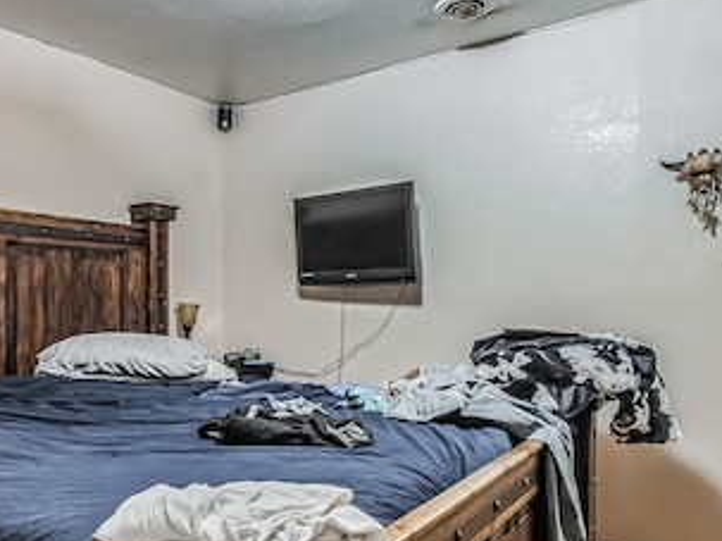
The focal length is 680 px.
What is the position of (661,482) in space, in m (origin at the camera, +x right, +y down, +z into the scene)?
(1.16, 0.84, 2.81)

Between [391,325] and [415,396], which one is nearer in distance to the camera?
[415,396]

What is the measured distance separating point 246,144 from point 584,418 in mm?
2630

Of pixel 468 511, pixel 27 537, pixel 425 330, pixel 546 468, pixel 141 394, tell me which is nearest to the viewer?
pixel 27 537

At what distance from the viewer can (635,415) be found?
220 cm

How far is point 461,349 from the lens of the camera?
3.28m

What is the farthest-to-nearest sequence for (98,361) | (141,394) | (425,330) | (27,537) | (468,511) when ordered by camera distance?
(425,330), (98,361), (141,394), (468,511), (27,537)

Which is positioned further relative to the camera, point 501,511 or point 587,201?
point 587,201

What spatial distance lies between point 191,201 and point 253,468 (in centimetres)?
283

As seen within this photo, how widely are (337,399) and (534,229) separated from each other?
1.34 meters

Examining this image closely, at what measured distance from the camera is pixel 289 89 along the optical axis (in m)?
3.86

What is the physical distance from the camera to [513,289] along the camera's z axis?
3145mm

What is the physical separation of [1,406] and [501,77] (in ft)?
8.18

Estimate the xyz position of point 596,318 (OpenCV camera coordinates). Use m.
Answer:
(0.95, 0.20, 2.96)

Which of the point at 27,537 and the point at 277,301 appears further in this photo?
the point at 277,301

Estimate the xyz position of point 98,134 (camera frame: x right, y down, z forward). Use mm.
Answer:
(-1354, -692, 3406)

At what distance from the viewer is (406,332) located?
135 inches

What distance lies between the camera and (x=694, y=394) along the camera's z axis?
276 centimetres

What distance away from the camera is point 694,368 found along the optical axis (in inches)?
109

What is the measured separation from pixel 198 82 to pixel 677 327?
2.62m

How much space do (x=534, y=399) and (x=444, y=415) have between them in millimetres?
364

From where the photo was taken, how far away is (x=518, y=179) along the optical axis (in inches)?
124

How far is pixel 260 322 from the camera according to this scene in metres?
3.95
